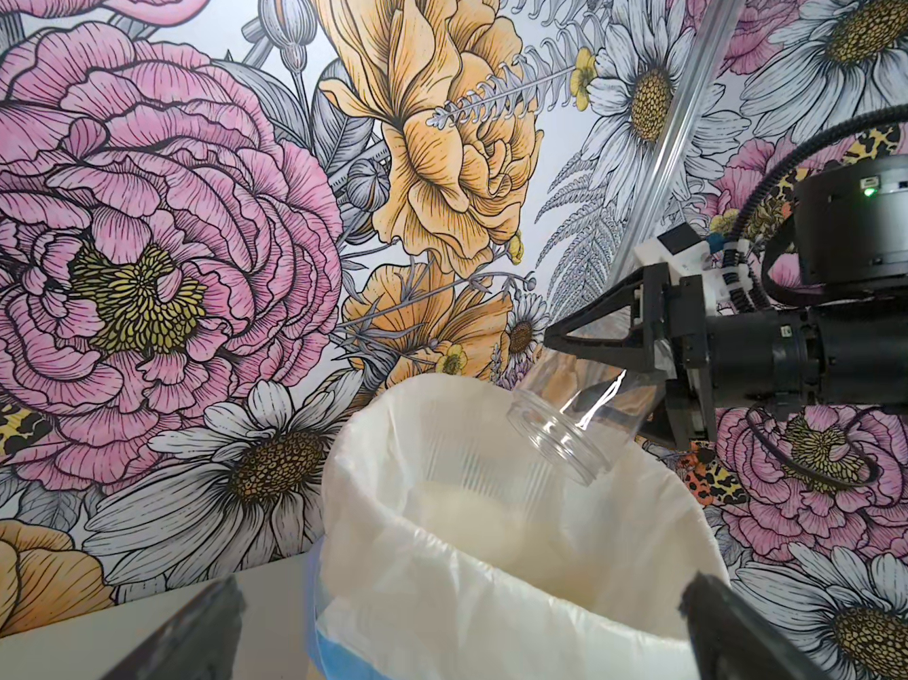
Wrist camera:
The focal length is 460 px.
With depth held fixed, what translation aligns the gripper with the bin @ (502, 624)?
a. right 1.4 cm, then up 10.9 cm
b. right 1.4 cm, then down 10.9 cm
b.
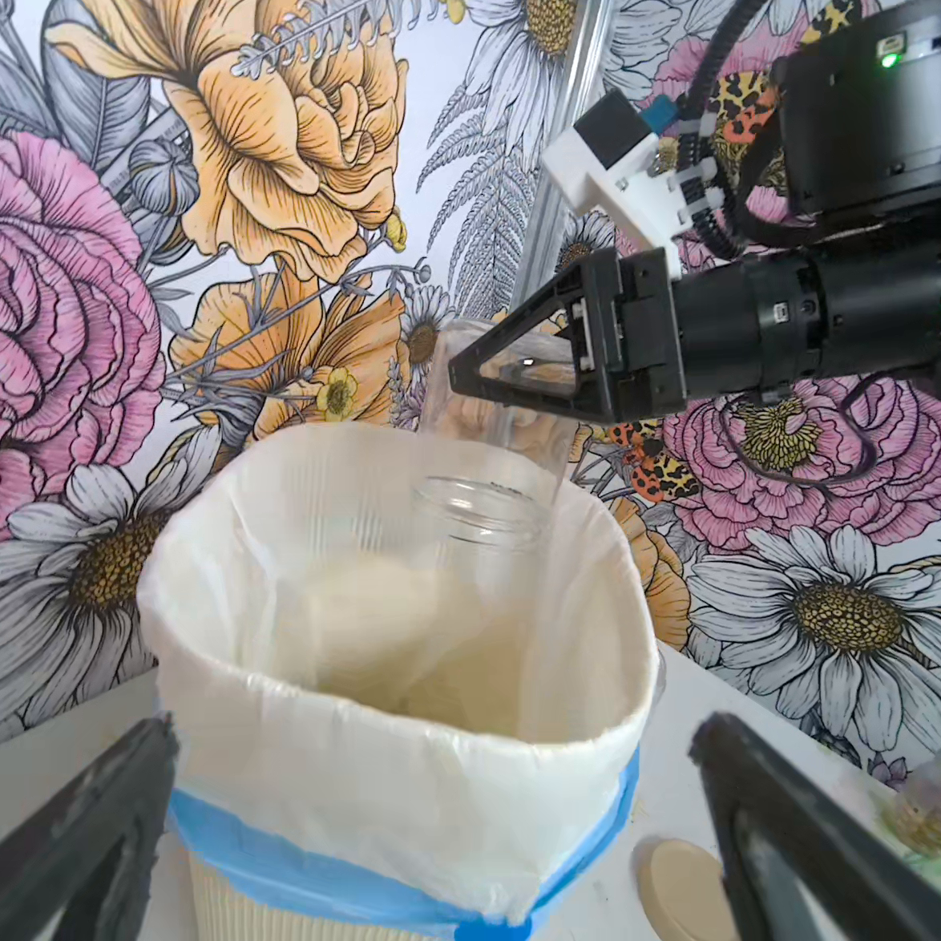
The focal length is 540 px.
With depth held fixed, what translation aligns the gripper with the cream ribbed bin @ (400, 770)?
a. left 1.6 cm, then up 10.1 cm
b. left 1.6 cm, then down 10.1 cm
b.
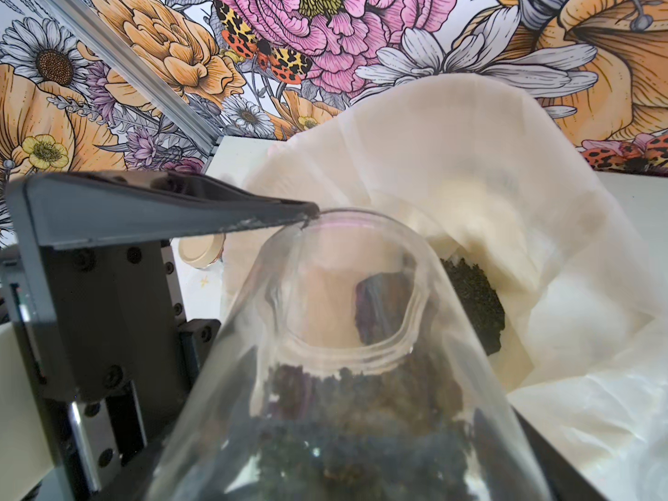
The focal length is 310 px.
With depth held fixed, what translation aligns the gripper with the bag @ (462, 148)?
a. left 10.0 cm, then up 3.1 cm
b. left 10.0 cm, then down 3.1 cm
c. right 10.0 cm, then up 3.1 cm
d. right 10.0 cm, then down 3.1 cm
c.
